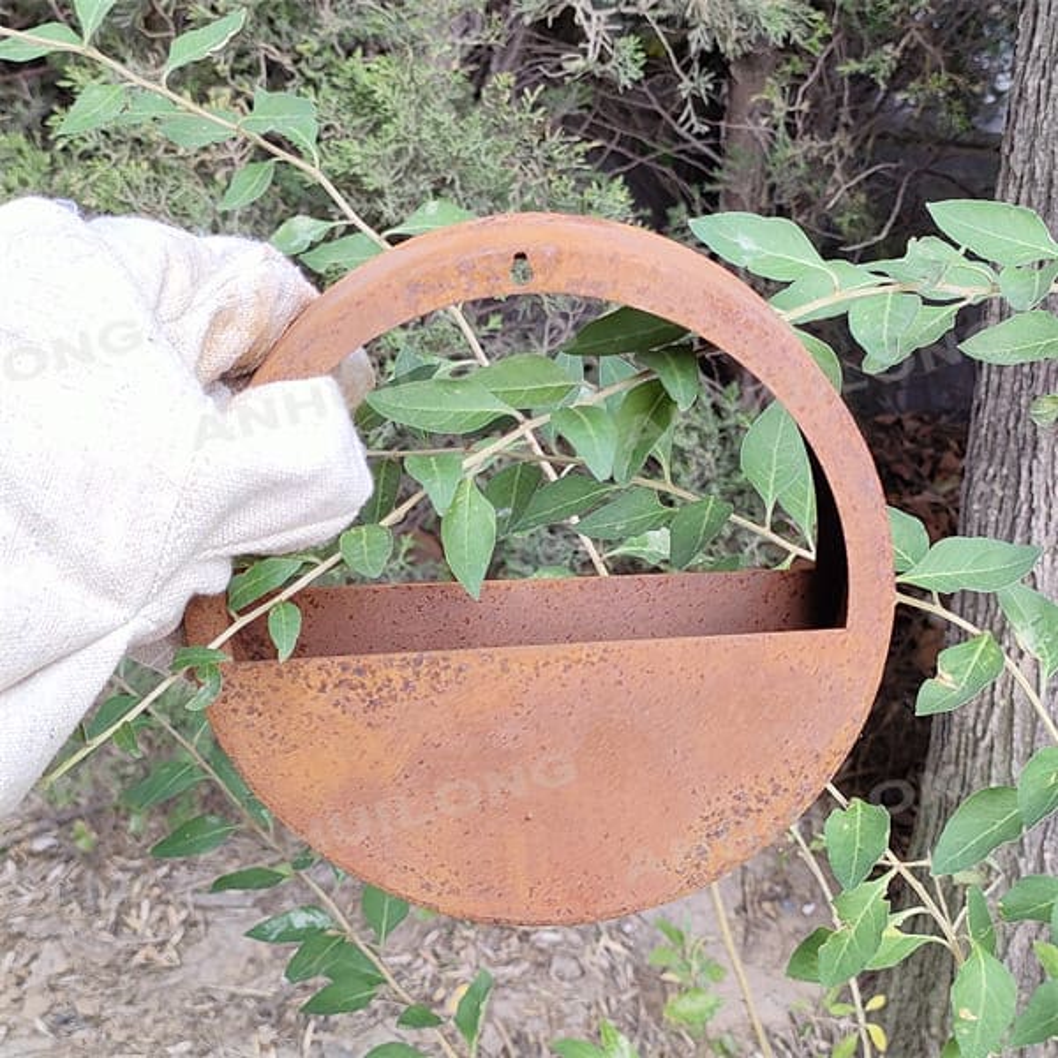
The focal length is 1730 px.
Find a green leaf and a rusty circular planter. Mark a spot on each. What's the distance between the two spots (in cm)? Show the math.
Green leaf: pixel (439, 404), depth ≈ 67.1 cm
Rusty circular planter: pixel (568, 669), depth ≈ 65.8 cm
Difference across the image ≈ 11.3 cm
Depth difference = 67.1 − 65.8 = 1.3 cm
Distance = √(difference across the image² + depth difference²) = √(11.3² + 1.3²) = 11.4 cm
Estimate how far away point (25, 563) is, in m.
0.593
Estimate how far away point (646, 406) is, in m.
0.711
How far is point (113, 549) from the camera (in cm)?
59.3
